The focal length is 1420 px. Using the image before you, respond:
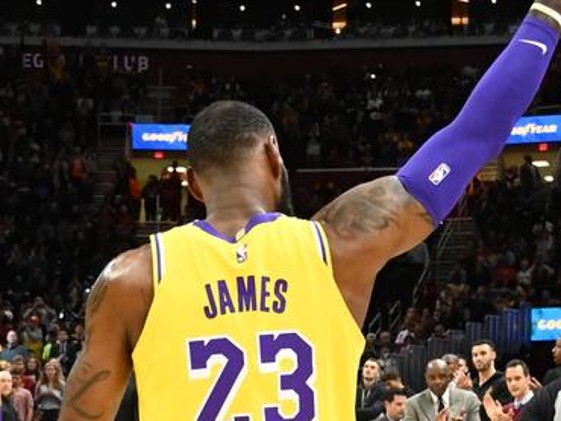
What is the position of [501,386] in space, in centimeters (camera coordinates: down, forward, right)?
(135, 1090, 169)

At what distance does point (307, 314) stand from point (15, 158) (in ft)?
99.7

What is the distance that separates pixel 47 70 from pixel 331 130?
745 centimetres

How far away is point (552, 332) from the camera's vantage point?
22489 mm

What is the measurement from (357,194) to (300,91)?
32.3 metres

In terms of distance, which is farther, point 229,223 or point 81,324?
point 81,324

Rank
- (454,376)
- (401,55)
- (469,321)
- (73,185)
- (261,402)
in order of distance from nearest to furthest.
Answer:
(261,402) < (454,376) < (469,321) < (73,185) < (401,55)

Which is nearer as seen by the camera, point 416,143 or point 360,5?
point 416,143

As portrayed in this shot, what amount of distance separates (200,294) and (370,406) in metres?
11.0

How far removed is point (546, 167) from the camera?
32253 mm

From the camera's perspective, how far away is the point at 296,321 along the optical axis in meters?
3.05

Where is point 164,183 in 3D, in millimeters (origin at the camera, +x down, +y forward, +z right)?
(-597, 32112, -2613)

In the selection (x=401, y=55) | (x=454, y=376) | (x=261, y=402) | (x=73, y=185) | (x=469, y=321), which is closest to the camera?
(x=261, y=402)

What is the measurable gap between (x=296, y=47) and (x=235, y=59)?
171 cm

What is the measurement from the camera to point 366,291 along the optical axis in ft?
10.3

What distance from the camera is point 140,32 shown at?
123 ft

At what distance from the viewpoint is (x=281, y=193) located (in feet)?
11.1

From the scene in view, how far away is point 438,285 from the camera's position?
90.7 feet

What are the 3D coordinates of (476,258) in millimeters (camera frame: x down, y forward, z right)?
(896, 26736, 3684)

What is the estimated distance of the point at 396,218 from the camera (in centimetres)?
317

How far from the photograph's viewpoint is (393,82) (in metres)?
35.5

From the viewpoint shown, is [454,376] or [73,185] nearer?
[454,376]

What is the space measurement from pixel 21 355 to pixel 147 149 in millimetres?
14404
